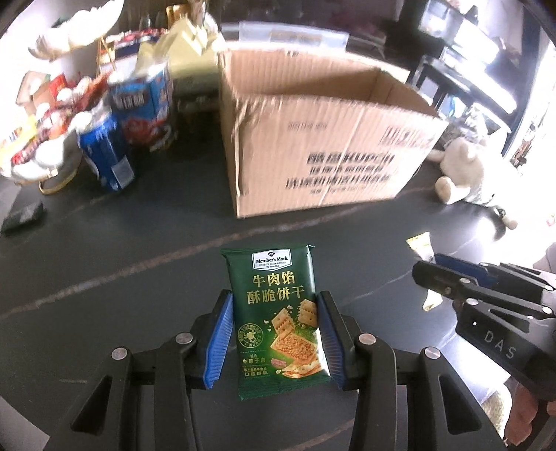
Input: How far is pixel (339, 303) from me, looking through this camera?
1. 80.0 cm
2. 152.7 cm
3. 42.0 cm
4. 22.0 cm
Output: 4
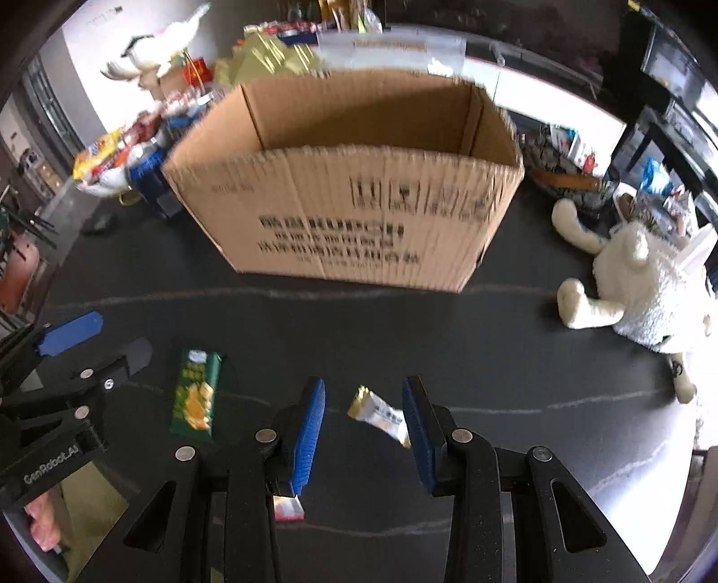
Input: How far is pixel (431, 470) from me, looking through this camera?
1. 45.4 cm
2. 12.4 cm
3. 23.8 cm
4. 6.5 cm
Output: 4
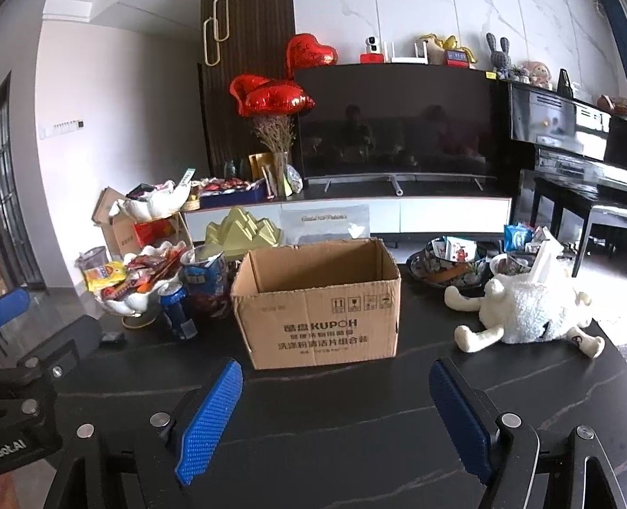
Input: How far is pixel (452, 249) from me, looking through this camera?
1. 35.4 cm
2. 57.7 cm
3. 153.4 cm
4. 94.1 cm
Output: 2
